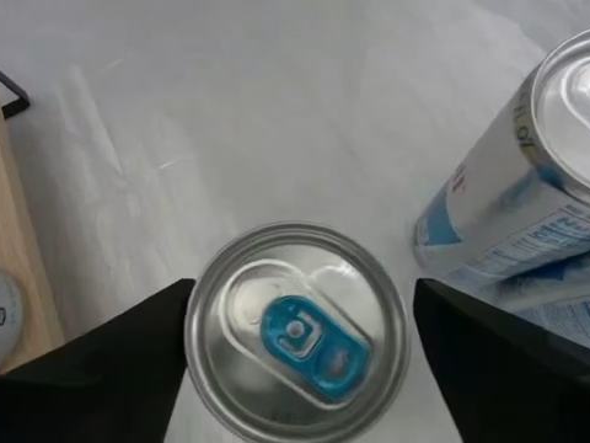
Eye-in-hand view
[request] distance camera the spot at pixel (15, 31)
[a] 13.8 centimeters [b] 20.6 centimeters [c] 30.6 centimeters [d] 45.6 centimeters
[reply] c
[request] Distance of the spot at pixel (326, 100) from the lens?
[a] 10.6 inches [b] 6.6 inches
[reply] a
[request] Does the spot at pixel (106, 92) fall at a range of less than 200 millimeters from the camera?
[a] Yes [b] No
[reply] b
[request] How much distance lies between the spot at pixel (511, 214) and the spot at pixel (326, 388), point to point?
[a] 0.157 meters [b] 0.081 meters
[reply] b
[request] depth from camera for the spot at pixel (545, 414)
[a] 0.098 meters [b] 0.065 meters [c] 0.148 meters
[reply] b
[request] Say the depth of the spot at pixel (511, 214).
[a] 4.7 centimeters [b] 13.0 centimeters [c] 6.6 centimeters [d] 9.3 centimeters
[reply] b
